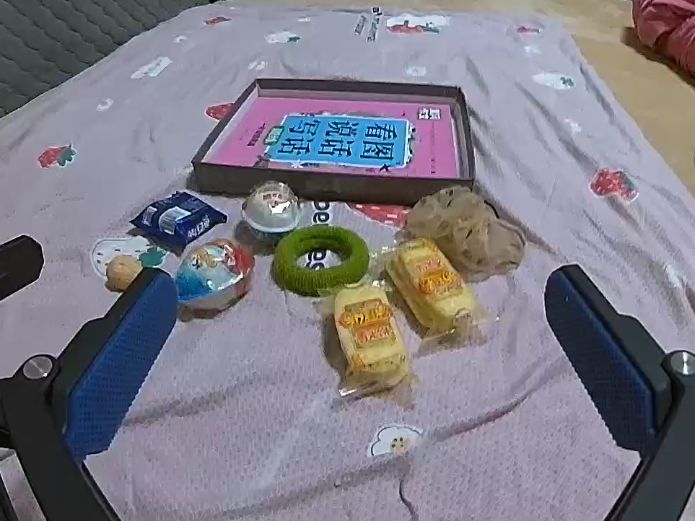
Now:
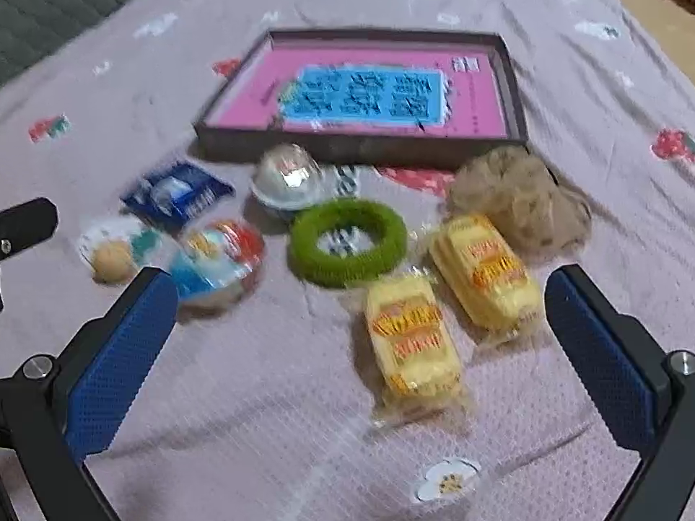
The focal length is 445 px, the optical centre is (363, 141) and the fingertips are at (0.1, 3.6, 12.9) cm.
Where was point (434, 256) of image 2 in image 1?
[390, 271]
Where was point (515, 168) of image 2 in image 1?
[458, 202]
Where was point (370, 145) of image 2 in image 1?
[342, 182]
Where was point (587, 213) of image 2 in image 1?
[521, 241]
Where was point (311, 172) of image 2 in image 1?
[292, 204]
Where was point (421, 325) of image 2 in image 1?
[376, 320]
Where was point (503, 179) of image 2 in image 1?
[448, 211]
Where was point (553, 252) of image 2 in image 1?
[489, 271]
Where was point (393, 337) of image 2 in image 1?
[354, 329]
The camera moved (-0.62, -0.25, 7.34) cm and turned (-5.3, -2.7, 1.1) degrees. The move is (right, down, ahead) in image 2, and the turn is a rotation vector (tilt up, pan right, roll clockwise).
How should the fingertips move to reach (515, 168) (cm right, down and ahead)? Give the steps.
Same point in image 1: (458, 202)
Lens distortion: too large to triangulate
Estimated depth ≈ 29.3 cm
Right of the camera ≈ 10.4 cm
Down from the camera ≈ 1.9 cm
From the fingertips = (right, down, depth) - fingertips = (10.4, 1.9, 29.3) - (0.1, 3.6, 12.9) = (10.3, -1.7, 16.4) cm
Would the fingertips close on that exact spot? no
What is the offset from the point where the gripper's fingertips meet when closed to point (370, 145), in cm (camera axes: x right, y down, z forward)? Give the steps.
Same point in image 1: (342, 182)
Lens distortion: small
With the camera's turn undone = (342, 182) rotated by (5.3, 2.7, -1.1) degrees = (363, 141)
Parallax in x = 363 - 370 = -7 px, too small to triangulate
Estimated depth ≈ 37.5 cm
Right of the camera = (x - centre x) · depth / focal length = (370 - 363) · 37.5 / 445 = 0.6 cm
Down from the camera = (y - centre y) · depth / focal length = (145 - 141) · 37.5 / 445 = 0.3 cm
From the fingertips = (right, down, depth) - fingertips = (0.6, 0.3, 37.5) - (0.1, 3.6, 12.9) = (0.5, -3.3, 24.6) cm
Would the fingertips close on that exact spot? no
